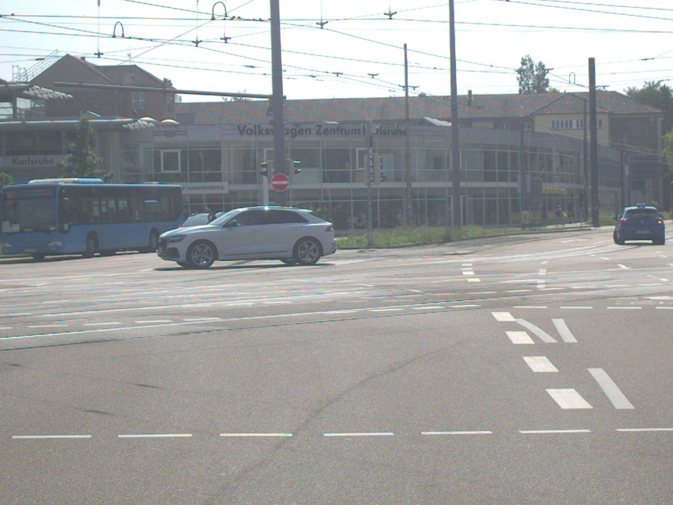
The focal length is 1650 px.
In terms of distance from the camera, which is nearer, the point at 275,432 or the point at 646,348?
the point at 275,432

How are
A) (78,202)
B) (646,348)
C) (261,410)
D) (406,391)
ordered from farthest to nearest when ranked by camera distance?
(78,202)
(646,348)
(406,391)
(261,410)

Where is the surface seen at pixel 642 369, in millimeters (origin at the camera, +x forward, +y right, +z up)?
(16177, 3018, -1140)

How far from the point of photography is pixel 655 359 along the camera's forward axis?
1716 cm

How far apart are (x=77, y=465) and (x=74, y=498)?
110cm

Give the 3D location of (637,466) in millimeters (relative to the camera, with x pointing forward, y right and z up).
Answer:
(10131, 1853, -1310)

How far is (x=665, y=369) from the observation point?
1611 centimetres

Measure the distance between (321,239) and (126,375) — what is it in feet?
99.6

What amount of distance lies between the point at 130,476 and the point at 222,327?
37.1ft

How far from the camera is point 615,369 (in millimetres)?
16160

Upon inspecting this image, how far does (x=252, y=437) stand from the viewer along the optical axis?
11452 millimetres

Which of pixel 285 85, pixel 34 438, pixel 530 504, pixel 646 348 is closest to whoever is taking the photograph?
pixel 530 504

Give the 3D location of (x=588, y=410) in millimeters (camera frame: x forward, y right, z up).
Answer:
(12904, 1977, -1232)

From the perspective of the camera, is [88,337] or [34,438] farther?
[88,337]

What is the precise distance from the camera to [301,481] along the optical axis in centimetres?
962

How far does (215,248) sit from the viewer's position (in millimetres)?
45073

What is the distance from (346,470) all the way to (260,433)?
1.77 metres

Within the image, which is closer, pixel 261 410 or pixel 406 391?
pixel 261 410

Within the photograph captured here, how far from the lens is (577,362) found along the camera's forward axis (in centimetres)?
1677

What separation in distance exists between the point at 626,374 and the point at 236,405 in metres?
4.32

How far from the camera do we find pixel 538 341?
19.1 metres

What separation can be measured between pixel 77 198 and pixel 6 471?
52.5 metres

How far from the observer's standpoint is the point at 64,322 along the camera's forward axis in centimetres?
2268
